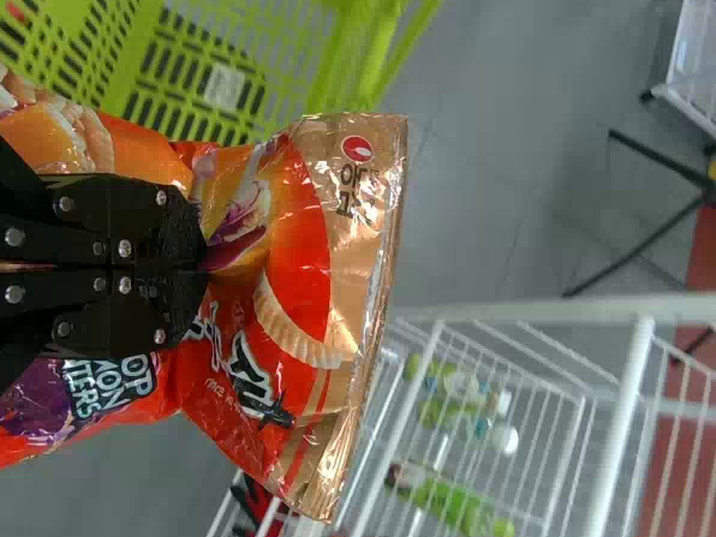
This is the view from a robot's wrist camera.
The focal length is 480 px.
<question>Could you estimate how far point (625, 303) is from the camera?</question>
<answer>34 cm, roughly.</answer>
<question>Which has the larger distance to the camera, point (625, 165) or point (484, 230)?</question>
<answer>That's point (625, 165).</answer>
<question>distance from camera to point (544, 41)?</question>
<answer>Depth: 157 cm.</answer>
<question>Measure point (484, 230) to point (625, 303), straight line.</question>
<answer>Around 112 cm.</answer>
